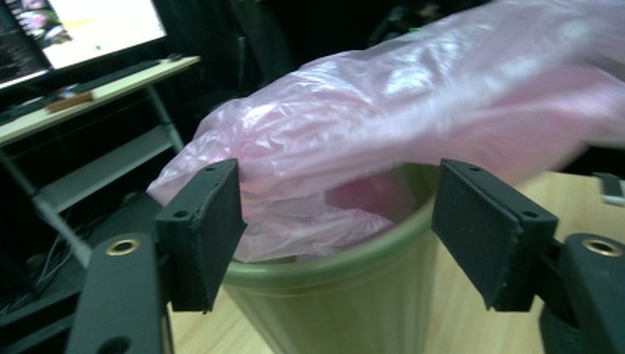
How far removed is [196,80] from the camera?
219.2 cm

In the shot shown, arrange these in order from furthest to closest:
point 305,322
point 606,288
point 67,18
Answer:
point 67,18, point 305,322, point 606,288

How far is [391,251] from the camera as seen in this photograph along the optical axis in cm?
15.9

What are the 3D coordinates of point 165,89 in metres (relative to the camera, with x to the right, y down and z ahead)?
(-0.930, -0.558, 2.036)

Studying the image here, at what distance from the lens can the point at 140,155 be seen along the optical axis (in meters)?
1.901

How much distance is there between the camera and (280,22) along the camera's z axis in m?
1.399

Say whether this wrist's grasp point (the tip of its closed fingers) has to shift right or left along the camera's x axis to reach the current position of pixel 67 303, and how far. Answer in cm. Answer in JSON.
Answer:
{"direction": "left", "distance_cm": 5.9}

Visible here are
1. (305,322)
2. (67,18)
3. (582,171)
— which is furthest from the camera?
(67,18)

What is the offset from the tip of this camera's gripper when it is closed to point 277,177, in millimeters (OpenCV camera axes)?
(-23, -6, 4)

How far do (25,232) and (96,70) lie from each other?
2.953 feet

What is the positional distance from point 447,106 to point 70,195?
1996 mm

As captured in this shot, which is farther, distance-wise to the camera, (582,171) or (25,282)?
(25,282)

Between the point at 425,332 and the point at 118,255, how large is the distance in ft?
0.908

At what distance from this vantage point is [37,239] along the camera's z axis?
5.396 feet

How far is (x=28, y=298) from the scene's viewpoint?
1419mm

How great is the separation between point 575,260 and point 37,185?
2.113 m

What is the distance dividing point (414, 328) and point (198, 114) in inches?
75.26

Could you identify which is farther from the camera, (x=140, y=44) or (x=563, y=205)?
(x=140, y=44)

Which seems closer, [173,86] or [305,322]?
[305,322]

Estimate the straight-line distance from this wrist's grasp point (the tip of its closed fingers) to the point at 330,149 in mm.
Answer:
17

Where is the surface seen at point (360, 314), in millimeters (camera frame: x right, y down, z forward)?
(28, 80, 183)

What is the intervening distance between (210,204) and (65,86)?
1.947 m

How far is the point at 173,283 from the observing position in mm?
72

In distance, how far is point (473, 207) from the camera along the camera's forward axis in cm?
8.4

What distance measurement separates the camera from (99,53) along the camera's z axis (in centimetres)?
163.1

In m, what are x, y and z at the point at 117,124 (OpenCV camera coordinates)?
(-1.112, -0.297, 1.820)

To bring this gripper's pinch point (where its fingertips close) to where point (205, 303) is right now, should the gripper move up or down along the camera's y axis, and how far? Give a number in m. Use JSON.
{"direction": "down", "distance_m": 0.024}
